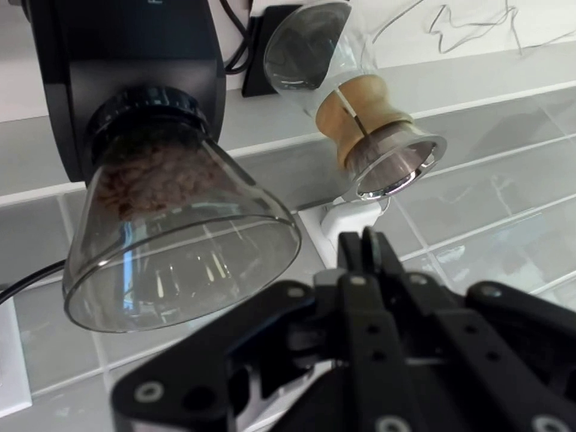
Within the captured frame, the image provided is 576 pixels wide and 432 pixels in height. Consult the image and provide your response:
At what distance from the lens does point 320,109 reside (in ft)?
1.683

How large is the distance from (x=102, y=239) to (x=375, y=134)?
1.082ft

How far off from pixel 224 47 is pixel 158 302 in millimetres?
379

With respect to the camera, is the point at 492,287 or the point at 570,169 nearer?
the point at 492,287

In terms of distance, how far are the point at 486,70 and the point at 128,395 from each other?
871 mm

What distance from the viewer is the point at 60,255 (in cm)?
45.8

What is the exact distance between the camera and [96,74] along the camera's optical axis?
0.826ft

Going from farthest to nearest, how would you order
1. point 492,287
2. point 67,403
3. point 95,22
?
1. point 67,403
2. point 95,22
3. point 492,287

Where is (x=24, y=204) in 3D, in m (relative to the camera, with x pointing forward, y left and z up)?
(0.471, 0.284, 0.013)

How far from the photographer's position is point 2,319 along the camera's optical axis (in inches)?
15.97

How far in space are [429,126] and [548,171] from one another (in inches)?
8.58

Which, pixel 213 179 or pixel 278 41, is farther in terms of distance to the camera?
pixel 278 41

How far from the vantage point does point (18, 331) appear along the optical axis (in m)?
0.407

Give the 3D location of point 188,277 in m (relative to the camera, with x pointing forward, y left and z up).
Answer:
(0.275, 0.063, -0.039)

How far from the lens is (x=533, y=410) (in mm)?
72

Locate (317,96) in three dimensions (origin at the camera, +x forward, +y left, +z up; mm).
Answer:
(540, -36, 146)

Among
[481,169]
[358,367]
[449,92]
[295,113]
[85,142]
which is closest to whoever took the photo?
[358,367]

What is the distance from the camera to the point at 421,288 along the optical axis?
12.4 cm

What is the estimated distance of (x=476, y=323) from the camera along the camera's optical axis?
100 mm

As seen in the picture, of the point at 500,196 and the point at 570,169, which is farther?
the point at 570,169

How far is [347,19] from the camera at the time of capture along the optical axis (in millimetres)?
555

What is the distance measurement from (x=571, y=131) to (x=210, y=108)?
2.502ft

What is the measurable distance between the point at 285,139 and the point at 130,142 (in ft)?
1.238
